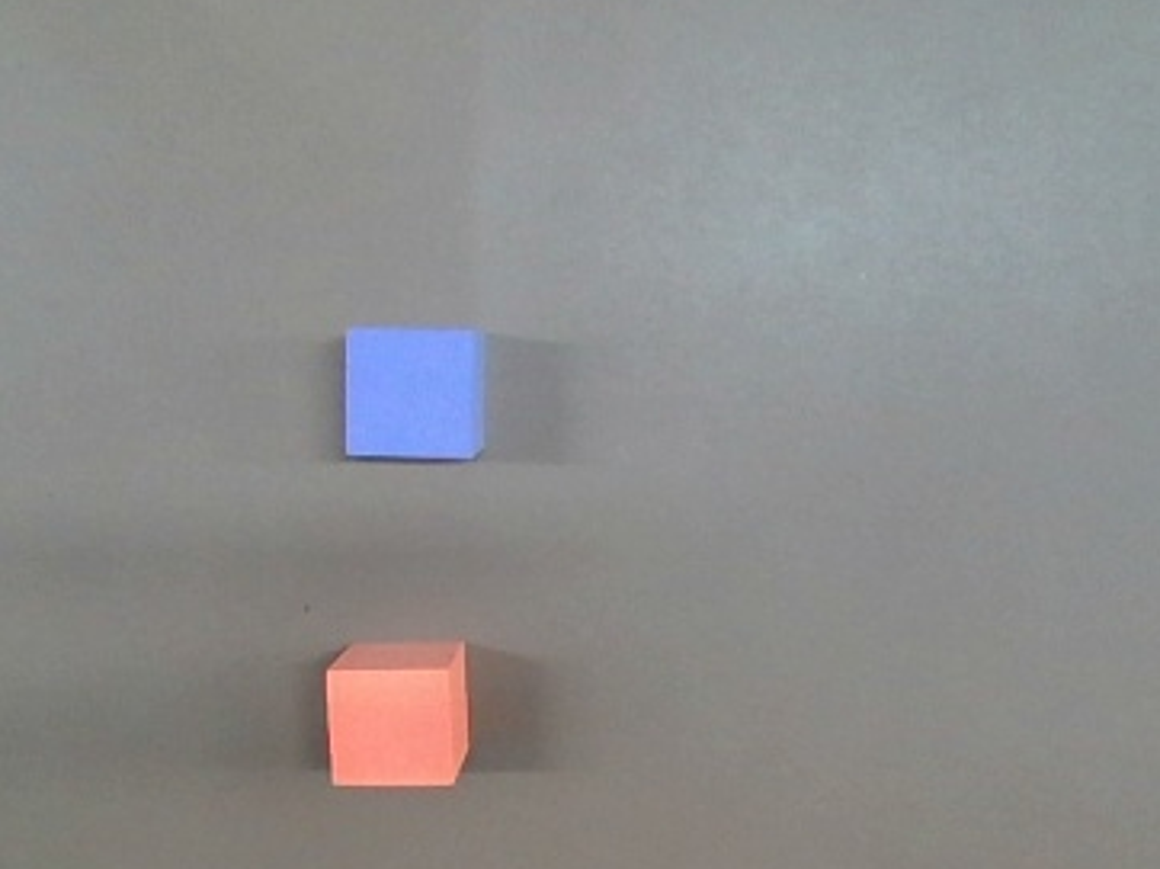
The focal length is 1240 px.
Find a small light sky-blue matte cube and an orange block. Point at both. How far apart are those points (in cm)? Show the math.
Small light sky-blue matte cube: pixel (411, 379), depth ≈ 58.3 cm
Orange block: pixel (398, 694), depth ≈ 61.5 cm
Gap across the image ≈ 15.1 cm
Depth gap = 61.5 - 58.3 = 3.2 cm
Total distance = √(gap across the image² + depth gap²) = √(15.1² + 3.2²) = 15.4 cm
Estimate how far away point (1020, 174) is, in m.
0.608
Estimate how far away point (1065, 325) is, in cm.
62.0
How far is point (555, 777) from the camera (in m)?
0.681
